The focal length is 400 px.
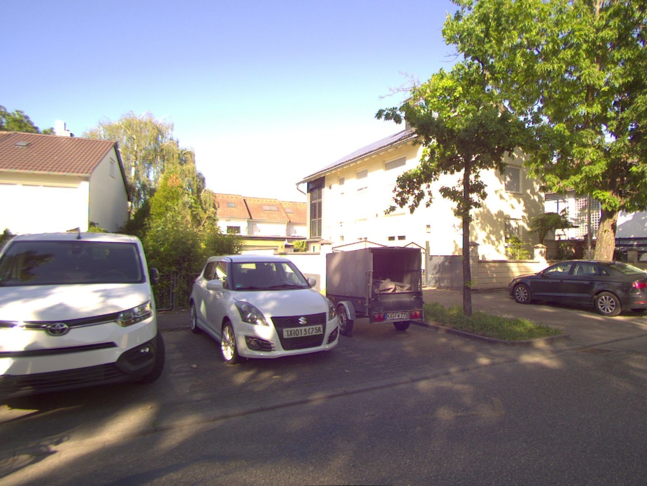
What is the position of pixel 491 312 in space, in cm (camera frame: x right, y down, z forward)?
(379, 149, 869)

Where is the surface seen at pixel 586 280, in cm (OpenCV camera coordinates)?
(733, 100, 1058)

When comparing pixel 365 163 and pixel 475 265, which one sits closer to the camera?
pixel 475 265

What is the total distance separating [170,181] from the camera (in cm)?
2765

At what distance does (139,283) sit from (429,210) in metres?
14.5

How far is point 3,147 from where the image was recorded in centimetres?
2281

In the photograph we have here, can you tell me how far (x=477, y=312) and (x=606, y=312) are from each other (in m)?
4.19

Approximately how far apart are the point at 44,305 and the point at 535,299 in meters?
12.7

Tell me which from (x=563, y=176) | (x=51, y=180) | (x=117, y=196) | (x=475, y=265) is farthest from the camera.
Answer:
(x=117, y=196)

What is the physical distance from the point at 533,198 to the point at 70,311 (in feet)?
73.0

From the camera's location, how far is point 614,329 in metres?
7.86

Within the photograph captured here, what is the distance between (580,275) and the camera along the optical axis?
10682 mm

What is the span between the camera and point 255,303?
5.63 metres

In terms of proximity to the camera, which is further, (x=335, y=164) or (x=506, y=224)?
(x=335, y=164)

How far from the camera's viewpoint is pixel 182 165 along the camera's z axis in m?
30.6

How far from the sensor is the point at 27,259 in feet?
19.5

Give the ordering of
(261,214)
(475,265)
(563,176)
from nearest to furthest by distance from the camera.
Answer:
(563,176), (475,265), (261,214)

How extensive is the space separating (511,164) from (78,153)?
77.8ft

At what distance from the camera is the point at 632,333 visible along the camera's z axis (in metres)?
7.70

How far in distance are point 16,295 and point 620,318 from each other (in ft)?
36.6

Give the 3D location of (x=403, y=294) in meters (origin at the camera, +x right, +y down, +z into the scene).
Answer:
(1.51, 0.93, 7.37)

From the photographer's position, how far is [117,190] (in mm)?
28457

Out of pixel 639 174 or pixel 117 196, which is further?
pixel 117 196
